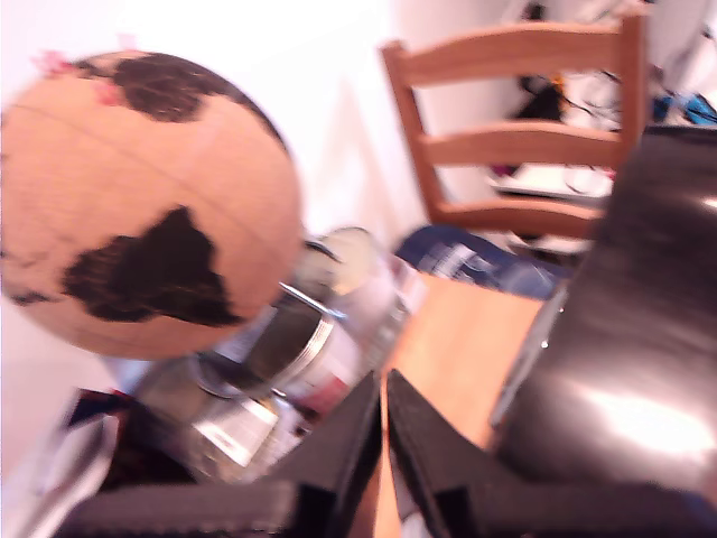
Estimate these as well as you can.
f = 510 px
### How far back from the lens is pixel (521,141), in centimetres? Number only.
71.7

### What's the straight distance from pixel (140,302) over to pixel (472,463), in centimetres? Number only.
30.1

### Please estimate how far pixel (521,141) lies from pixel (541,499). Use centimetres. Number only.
72.1

